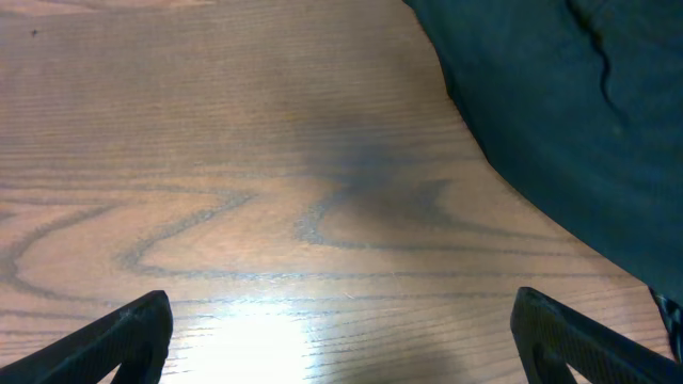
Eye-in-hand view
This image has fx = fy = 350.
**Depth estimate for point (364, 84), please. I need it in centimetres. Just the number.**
29.8

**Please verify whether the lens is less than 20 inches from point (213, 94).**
yes

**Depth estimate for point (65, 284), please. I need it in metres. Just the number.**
0.263

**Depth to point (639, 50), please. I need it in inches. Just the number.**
10.6

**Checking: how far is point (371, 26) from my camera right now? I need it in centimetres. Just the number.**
30.9

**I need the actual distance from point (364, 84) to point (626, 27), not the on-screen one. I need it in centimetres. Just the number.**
21.2

